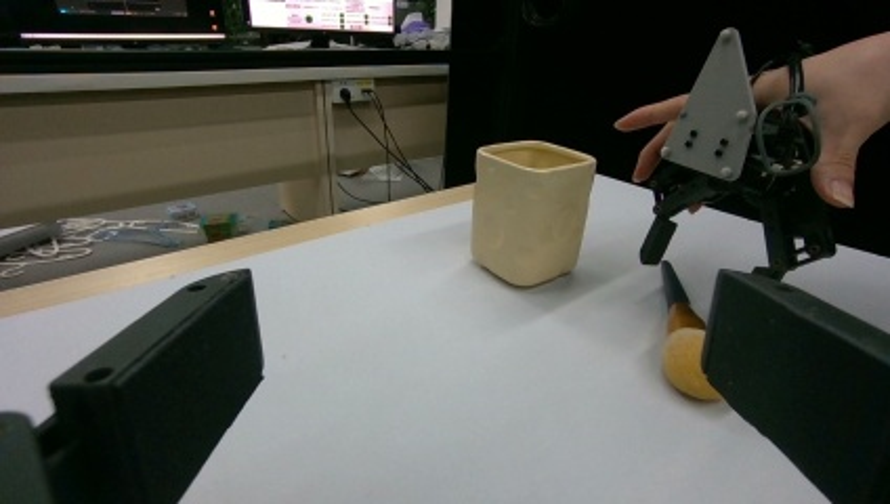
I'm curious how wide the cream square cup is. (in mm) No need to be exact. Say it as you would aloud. one hundred one millimetres
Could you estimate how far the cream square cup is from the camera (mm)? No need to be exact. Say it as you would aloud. three hundred sixty-six millimetres
